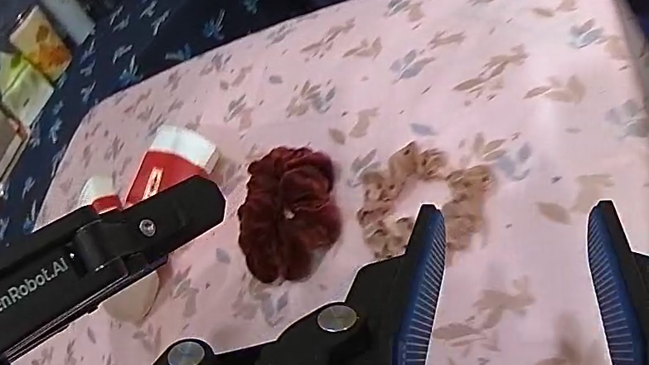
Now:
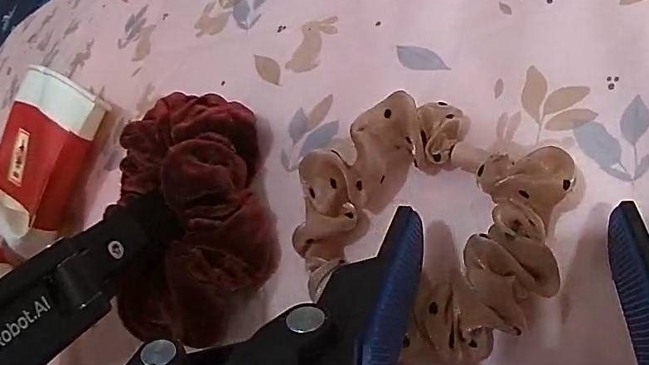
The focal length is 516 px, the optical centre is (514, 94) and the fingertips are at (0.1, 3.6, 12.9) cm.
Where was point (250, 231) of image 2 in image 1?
[331, 214]
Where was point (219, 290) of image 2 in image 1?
[312, 243]
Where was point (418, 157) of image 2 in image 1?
[421, 173]
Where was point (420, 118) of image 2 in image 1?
[422, 155]
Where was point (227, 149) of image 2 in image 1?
[318, 174]
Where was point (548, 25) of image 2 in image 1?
[488, 112]
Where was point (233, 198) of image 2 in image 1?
[322, 198]
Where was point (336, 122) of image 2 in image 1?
[378, 161]
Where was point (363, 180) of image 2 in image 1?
[394, 184]
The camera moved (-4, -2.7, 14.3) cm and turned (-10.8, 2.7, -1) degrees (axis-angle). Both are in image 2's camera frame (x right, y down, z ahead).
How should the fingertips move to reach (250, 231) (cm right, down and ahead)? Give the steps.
Same point in image 1: (331, 214)
Lens distortion: noticeable, but triangulation still works here
Without the rotation = (331, 214) rotated by (10.8, -2.7, 1) degrees = (307, 112)
Parallax in y = 112 - 231 = -119 px
Pixels from centre = 112 - 94 = 18 px
Depth = (focal length × move down - pixels from centre × move ahead) / parallax = (516 × (-2.7) - 18 × 14.3) / (-119) = (-1393.2 - 257.4) / (-119) = -1650.6 / (-119) = 13.9 cm
Right of the camera ≈ -8.1 cm
Down from the camera ≈ 4.2 cm
From the fingertips = (right, down, depth) - fingertips = (-8.1, 4.2, 13.9) - (0.1, 3.6, 12.9) = (-8.2, 0.6, 1.0) cm
Would closing now pinch that exact spot? no
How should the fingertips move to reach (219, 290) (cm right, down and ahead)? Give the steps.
Same point in image 1: (312, 243)
Lens distortion: too large to triangulate
Estimated depth ≈ 12.5 cm
Right of the camera ≈ -8.7 cm
Down from the camera ≈ 5.8 cm
From the fingertips = (right, down, depth) - fingertips = (-8.7, 5.8, 12.5) - (0.1, 3.6, 12.9) = (-8.8, 2.2, -0.4) cm
Would closing now pinch that exact spot? no
